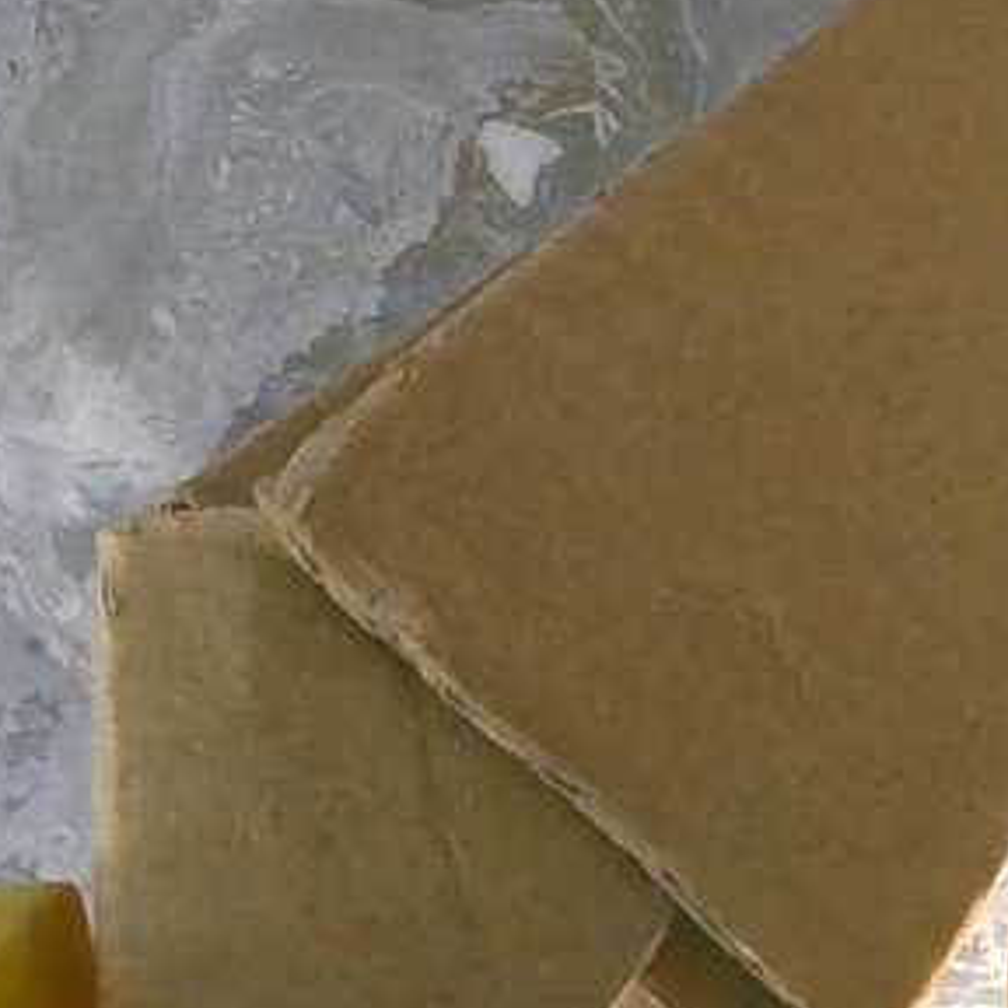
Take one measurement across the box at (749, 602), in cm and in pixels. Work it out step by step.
Real size ≈ 5.4 cm
Edges: (508, 269), (972, 909)
Size in pixels = √((972 − 508)² + (909 − 269)²) = 791 px
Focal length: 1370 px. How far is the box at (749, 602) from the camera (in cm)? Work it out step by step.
Depth = focal length × real size ÷ size in pixels = 1370 × 5.4 ÷ 791 = 9.4 cm
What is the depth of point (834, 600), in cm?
9.6
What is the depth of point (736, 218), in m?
0.112
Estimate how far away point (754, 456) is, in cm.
10.1
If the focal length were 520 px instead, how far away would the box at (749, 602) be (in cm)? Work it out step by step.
Depth = focal length × real size ÷ size in pixels = 520 × 5.4 ÷ 791 = 3.5 cm
